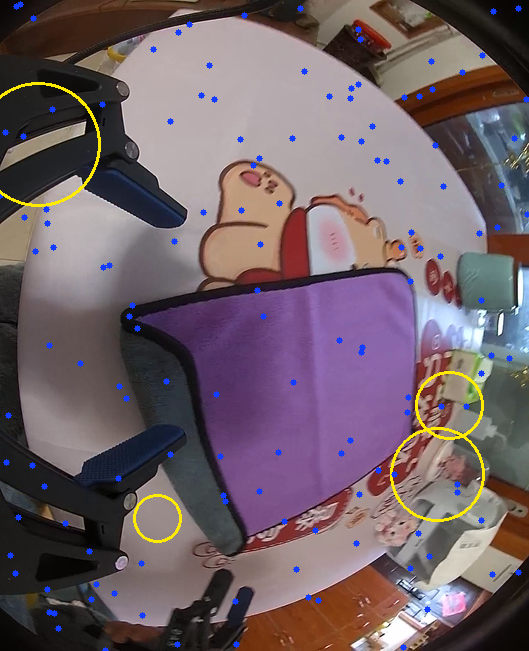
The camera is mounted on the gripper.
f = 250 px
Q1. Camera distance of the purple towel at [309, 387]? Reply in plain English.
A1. As far as I can tell, the purple towel at [309, 387] is 22.8 centimeters from the camera.

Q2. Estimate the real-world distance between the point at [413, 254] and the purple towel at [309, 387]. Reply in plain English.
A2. From the point at [413, 254] to the purple towel at [309, 387] it is 23.5 centimeters.

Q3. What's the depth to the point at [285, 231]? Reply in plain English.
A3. The estimated depth of the point at [285, 231] from the camera is 20.3 centimeters.

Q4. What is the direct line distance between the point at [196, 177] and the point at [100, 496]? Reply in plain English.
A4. A straight line from the point at [196, 177] to the point at [100, 496] would be 20.3 centimeters long.

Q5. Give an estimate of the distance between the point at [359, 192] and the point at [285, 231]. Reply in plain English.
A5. The straight-line distance between the point at [359, 192] and the point at [285, 231] is 11.8 centimeters.

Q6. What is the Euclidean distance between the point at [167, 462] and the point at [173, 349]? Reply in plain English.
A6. A string stretched from the point at [167, 462] to the point at [173, 349] would measure 9.8 centimeters.

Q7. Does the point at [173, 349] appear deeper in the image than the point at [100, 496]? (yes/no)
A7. Yes

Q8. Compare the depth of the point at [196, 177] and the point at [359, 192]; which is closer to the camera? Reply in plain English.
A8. For the point at [196, 177] versus the point at [359, 192], closer to the camera is the point at [196, 177].

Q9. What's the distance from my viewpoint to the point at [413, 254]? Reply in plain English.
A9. From the viewpoint of this photo, the point at [413, 254] is 28.3 centimeters away.

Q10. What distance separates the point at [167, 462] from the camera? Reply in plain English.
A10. The point at [167, 462] has a depth from the camera of 17.1 centimeters.

